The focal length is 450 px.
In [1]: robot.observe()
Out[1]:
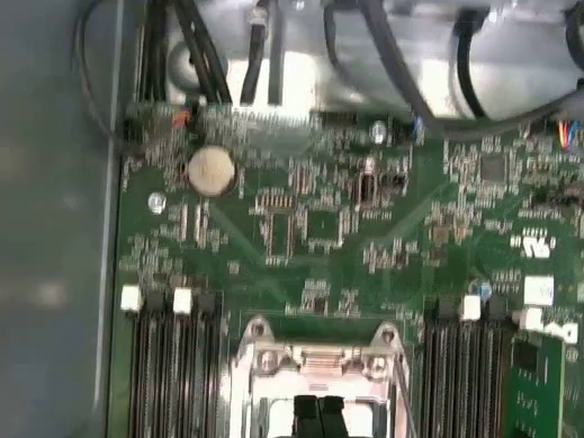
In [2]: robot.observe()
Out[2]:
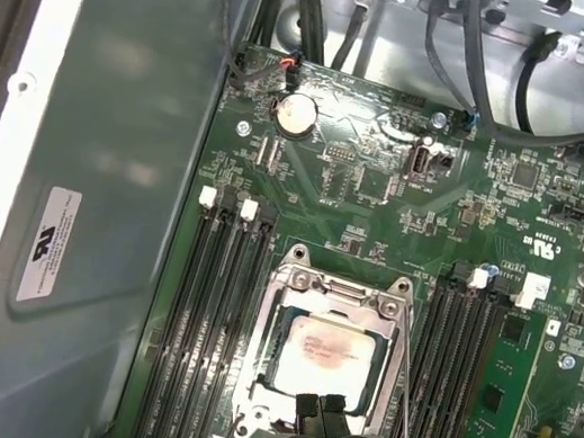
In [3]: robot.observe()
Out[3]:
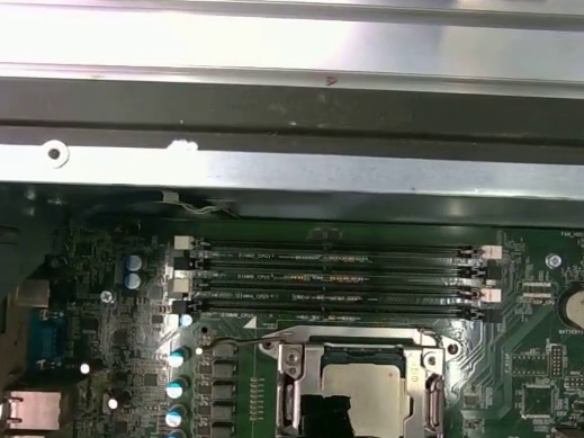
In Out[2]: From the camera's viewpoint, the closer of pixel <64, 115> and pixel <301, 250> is pixel <64, 115>.
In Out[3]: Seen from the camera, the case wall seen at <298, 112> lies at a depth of 3 inches.
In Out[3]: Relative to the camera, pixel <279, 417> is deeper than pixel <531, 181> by 5 inches.
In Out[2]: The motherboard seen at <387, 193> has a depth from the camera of 9 inches.
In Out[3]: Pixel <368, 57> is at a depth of 10 inches.
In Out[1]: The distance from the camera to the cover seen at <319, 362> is 7 inches.
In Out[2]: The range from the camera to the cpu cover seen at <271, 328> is 9 inches.
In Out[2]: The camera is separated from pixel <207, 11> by 7 inches.
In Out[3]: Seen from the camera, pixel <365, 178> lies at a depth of 3 inches.
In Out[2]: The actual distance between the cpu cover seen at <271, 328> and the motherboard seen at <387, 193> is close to 4 inches.
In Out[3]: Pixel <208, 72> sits 10 inches from the camera.
